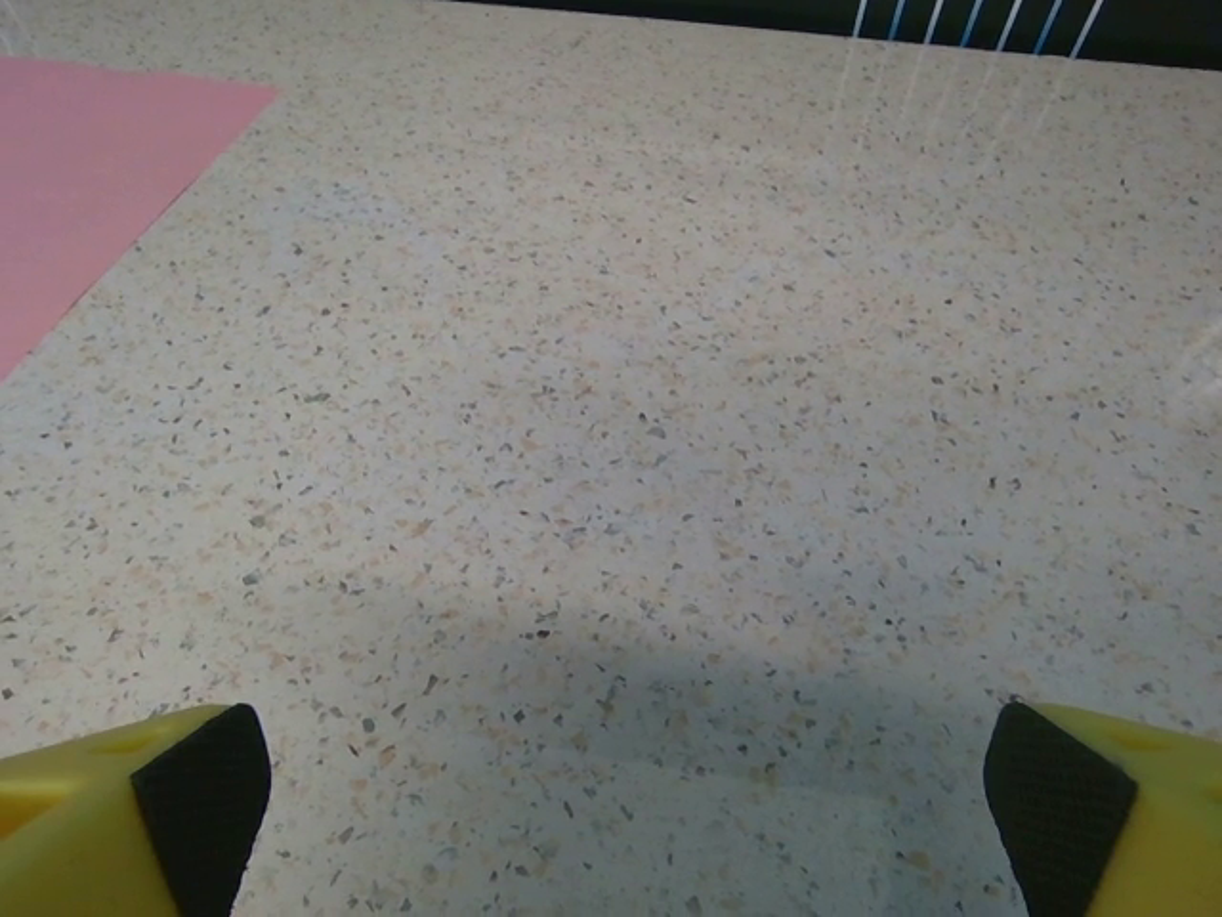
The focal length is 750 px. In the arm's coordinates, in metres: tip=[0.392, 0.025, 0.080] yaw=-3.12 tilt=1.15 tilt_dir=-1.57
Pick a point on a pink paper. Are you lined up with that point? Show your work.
Pink paper: at (100, 144)
Where the gripper would land if lowered straight down: (612, 867)
Gap right in the image ≈ -0.211 m
Gap up in the image ≈ 0.266 m
Image right, in the arm's axes = (cos(yaw), sin(yaw)) = (cos(-3.12), sin(-3.12)) = (-1.000, -0.022)
Image up, in the arm's axes = (-sin(yaw), cos(yaw)) = (0.022, -1.000)
Move = gap right × image right + gap up × image up = -0.211 × (-1.000, -0.022) + 0.266 × (0.022, -1.000) = (0.217, -0.261) m
Goal = tip + move = (0.392, 0.025) + (0.217, -0.261) = (0.609, -0.236) m
Distance to move = √(0.217² + (-0.261)²) = 0.339 m
Lined up (within 0.02 m)? 0.339 ≥ 0.02, so no
